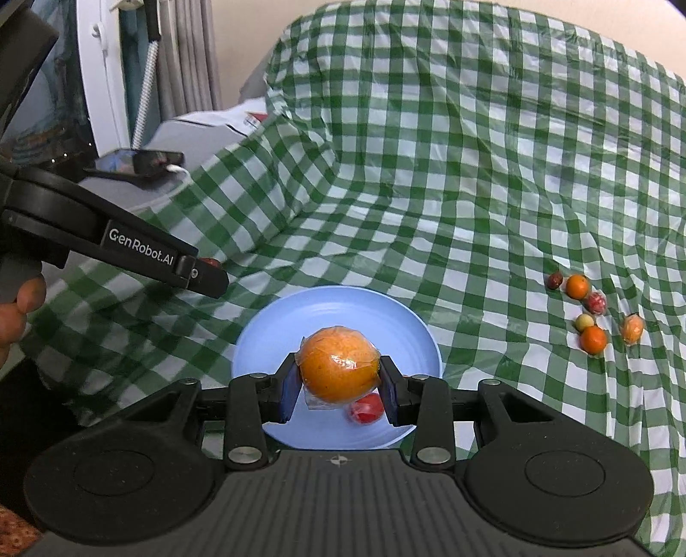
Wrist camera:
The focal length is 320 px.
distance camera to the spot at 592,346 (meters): 0.30
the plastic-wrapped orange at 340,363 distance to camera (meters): 0.12
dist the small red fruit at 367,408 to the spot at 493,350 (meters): 0.16
